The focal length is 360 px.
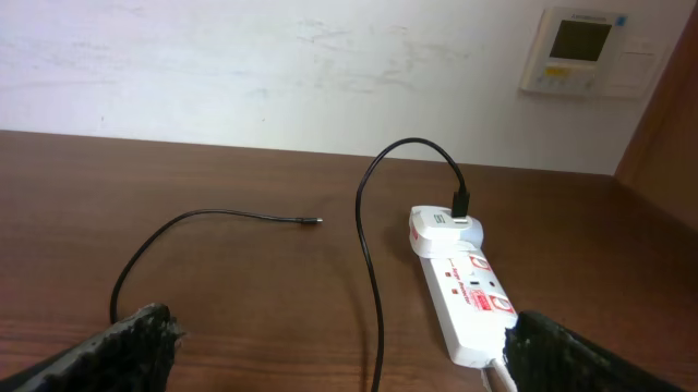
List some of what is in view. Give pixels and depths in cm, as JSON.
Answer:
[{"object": "white socket", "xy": [470, 299], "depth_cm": 31.1}, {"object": "wall panel", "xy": [577, 49], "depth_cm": 54.9}]

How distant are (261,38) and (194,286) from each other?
0.384 m

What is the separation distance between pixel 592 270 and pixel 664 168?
313mm

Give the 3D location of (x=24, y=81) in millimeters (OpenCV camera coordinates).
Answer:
(-504, -179, 550)

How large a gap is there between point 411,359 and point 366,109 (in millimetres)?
420

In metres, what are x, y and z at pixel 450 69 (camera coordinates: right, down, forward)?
(0.170, -0.204, 0.571)

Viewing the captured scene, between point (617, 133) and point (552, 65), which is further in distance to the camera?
point (617, 133)

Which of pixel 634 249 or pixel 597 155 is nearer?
pixel 634 249

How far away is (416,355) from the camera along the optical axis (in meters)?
0.289

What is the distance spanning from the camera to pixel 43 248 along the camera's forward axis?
354 millimetres

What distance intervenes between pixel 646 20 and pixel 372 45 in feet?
1.366

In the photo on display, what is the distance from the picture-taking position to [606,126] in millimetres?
632

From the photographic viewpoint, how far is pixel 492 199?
544 millimetres

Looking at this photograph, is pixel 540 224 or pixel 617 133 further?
pixel 617 133

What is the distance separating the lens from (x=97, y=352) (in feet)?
0.220

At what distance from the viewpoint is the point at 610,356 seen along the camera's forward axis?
0.218 ft

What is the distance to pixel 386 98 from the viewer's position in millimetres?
591

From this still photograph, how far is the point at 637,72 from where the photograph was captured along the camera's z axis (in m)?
0.574
